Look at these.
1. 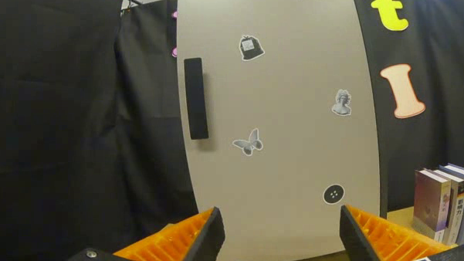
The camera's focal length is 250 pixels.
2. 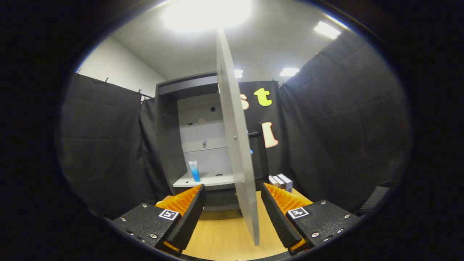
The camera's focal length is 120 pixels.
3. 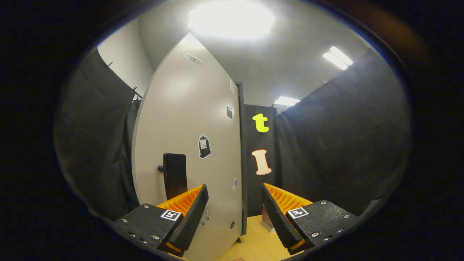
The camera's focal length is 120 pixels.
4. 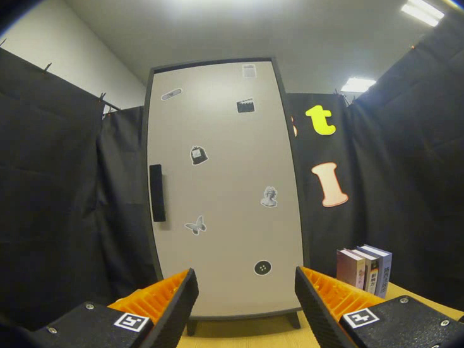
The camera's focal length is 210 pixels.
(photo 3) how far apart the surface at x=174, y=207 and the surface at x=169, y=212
The distance separating the surface at x=174, y=207 and the surface at x=169, y=212 is roughly 0.015 metres.

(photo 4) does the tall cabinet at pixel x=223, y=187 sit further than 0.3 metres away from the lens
yep

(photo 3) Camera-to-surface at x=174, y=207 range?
From the lens, the surface at x=174, y=207 is about 0.076 metres away.

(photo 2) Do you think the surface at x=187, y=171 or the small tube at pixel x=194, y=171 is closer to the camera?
Between the surface at x=187, y=171 and the small tube at pixel x=194, y=171, the one closer to the camera is the small tube at pixel x=194, y=171.

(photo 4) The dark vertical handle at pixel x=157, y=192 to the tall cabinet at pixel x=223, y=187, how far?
Measured in 3D, the distance from the dark vertical handle at pixel x=157, y=192 to the tall cabinet at pixel x=223, y=187 is 0.143 metres.

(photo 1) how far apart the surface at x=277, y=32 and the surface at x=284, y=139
distance from the surface at x=277, y=32 to the surface at x=284, y=139 is roughly 0.208 metres

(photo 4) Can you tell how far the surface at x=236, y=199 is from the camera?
The range from the camera to the surface at x=236, y=199 is 0.429 metres.

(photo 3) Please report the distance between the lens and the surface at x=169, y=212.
Measured from the camera, the surface at x=169, y=212 is 0.062 metres away.

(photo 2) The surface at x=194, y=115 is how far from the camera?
The estimated depth of the surface at x=194, y=115 from the camera is 0.791 metres.

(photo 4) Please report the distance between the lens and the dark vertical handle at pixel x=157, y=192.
The camera is separated from the dark vertical handle at pixel x=157, y=192 by 0.427 metres.

